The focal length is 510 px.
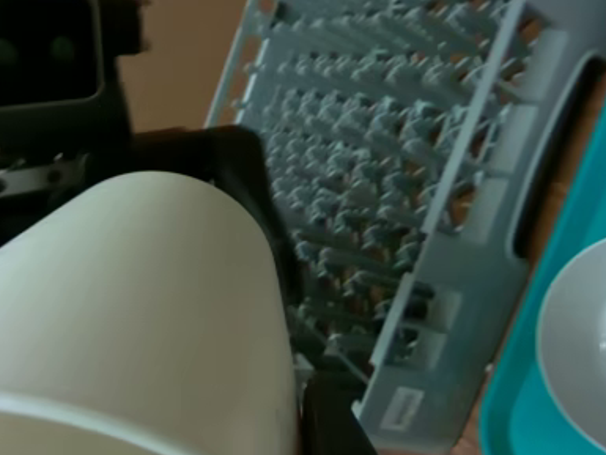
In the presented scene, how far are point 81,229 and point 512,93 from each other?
0.316 m

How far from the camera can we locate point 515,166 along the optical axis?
34.9 centimetres

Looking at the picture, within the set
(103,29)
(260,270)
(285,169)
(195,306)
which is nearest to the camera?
(195,306)

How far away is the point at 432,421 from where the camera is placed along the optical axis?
14.89 inches

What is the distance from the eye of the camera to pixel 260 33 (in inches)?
28.10

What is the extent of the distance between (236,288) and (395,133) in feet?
1.499

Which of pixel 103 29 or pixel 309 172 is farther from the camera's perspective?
pixel 309 172

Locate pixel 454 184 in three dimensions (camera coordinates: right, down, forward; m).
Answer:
(0.098, -0.028, 0.332)

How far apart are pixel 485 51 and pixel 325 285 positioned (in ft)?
0.909

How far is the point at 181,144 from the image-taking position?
7.74 inches

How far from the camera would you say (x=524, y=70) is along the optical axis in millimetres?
338

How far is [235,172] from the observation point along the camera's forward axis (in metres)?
0.187

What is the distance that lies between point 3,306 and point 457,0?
0.501 m

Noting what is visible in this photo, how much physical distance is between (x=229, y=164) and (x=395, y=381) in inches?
8.90

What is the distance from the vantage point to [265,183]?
0.612 feet

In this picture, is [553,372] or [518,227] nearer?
[553,372]

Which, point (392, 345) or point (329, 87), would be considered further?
point (329, 87)

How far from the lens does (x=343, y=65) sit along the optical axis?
1.997 ft

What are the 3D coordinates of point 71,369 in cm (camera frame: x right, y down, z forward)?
(-2.4, 1.5, 5.3)

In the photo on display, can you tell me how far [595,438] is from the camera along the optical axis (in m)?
0.274

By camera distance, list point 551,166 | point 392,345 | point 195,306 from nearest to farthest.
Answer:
point 195,306, point 392,345, point 551,166

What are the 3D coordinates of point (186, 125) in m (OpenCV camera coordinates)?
(-0.197, -0.173, 0.857)

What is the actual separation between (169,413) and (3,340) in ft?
0.066
